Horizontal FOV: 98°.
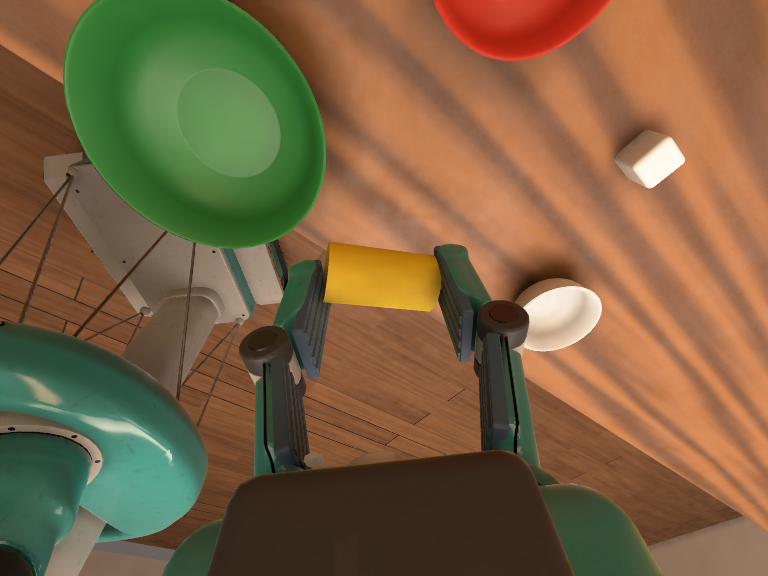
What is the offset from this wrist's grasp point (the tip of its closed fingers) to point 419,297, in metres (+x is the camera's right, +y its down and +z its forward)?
(0.015, 0.001, -0.006)

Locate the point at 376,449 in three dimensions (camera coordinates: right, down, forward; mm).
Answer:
(-45, 969, 1999)

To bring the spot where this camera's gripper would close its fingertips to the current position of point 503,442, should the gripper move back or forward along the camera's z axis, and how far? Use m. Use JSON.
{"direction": "back", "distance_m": 0.061}

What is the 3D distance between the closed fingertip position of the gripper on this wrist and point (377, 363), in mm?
1459

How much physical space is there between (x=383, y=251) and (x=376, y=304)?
2.1 centimetres

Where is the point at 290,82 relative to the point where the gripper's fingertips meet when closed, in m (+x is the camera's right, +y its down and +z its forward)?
(-0.061, -0.138, 0.083)

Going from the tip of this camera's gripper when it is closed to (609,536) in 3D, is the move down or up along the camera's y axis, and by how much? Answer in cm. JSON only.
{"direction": "down", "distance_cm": 3.1}

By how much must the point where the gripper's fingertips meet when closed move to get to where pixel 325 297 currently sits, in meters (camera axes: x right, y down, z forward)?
(-0.021, 0.001, -0.012)

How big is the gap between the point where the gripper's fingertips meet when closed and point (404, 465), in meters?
0.10

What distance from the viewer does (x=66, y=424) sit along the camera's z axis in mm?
394

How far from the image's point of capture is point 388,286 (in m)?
0.13

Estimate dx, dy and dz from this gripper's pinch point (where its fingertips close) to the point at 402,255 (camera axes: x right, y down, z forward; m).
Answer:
(0.008, -0.015, -0.005)

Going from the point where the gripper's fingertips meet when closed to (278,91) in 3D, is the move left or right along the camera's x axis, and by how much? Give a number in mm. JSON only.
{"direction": "left", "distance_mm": 72}

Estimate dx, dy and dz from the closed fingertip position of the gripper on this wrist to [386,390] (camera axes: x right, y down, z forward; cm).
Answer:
(1.4, 51.2, 153.6)

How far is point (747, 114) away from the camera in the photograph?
264 millimetres

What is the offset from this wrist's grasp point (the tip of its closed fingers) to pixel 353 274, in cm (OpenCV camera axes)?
(-1.0, -0.7, -1.4)

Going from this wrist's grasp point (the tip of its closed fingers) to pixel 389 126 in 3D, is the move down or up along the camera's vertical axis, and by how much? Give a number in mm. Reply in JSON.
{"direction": "up", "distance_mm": 127}

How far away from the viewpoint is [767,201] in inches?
12.15

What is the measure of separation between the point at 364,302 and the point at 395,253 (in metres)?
0.02

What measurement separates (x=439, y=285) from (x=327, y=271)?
0.04m
